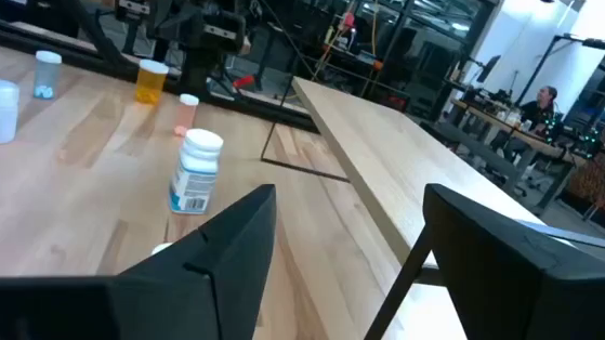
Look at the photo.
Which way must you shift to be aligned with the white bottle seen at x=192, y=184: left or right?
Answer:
left
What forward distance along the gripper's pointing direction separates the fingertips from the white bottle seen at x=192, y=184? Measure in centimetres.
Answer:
23.0
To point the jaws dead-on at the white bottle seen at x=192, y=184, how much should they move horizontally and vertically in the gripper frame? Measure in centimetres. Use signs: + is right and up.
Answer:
(-14.8, -11.0)
